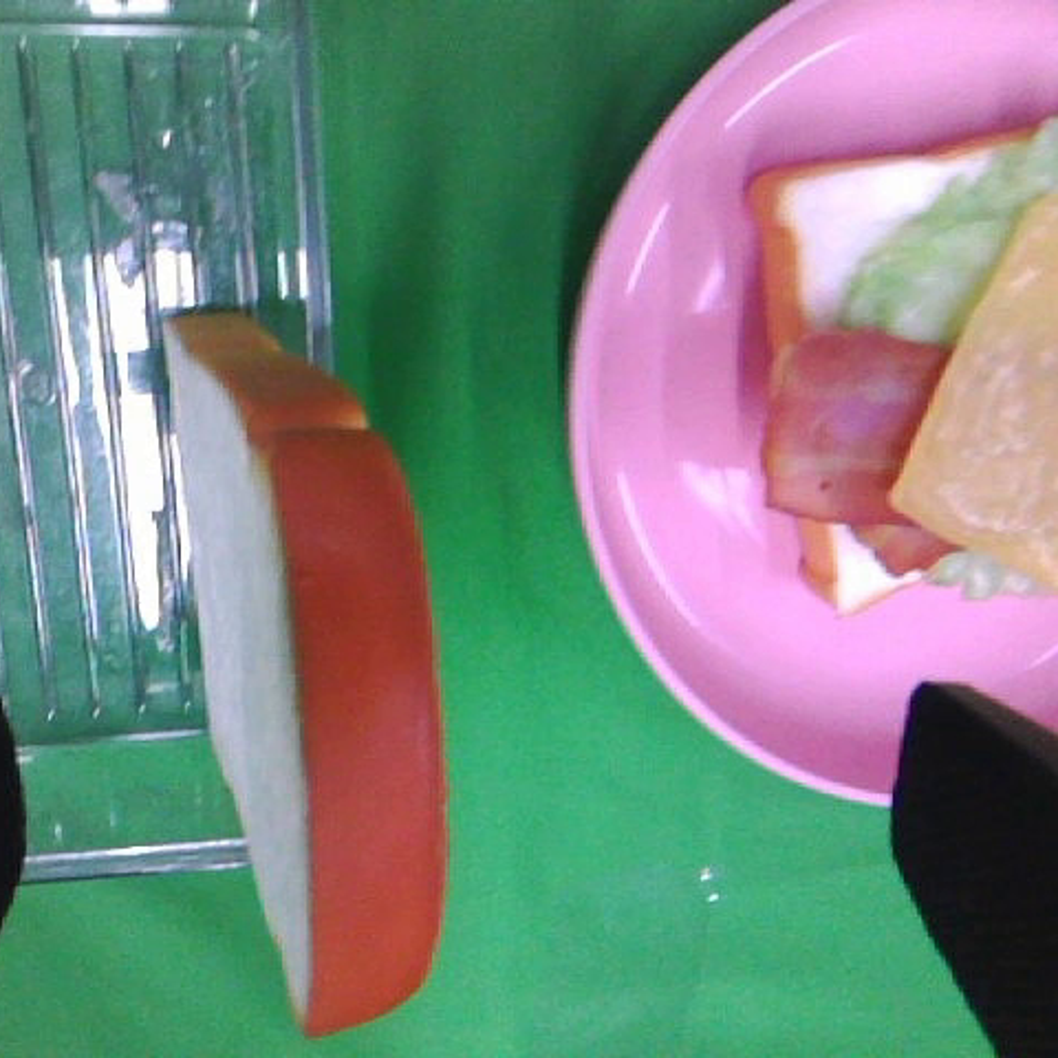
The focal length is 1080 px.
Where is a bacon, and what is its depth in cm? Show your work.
Pixel: (851, 391)
Edges: (825, 519), (868, 332)
Span in pixels = √((868 − 825)² + (519 − 332)²) = 192 px
True span ≈ 4.4 cm
Distance from the camera = focal length × true span ÷ span in pixels = 1080 × 4.4 ÷ 192 = 24.8 cm
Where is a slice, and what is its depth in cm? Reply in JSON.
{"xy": [303, 534], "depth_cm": 14.0}
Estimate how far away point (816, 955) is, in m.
0.33
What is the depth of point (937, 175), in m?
0.25
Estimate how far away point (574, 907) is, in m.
0.31
